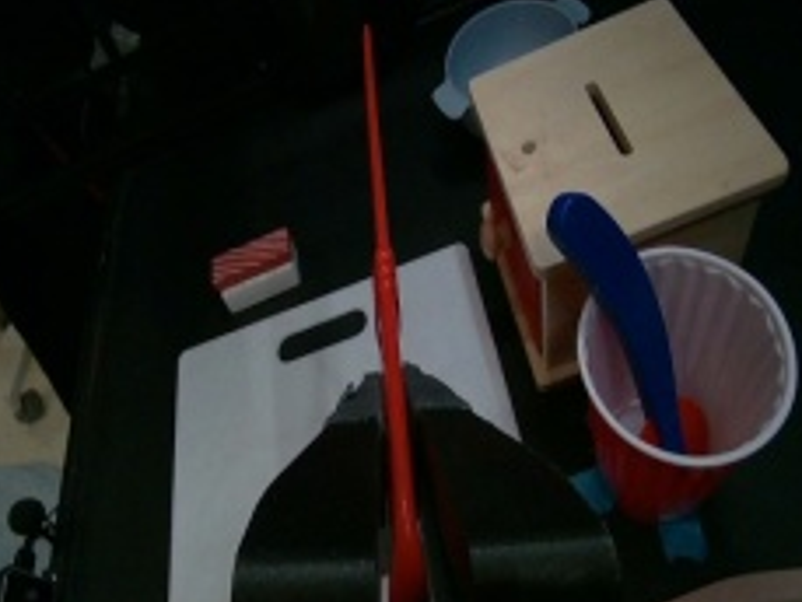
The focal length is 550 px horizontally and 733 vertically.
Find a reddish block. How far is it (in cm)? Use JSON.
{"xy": [253, 264], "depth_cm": 48.8}
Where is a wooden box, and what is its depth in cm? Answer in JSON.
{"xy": [635, 131], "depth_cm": 34.4}
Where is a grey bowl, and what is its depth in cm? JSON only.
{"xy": [509, 43], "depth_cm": 53.7}
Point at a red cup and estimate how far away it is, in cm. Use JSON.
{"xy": [677, 376], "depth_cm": 33.5}
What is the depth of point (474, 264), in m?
0.463
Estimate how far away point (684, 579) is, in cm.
32.5
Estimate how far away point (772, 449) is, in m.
0.346
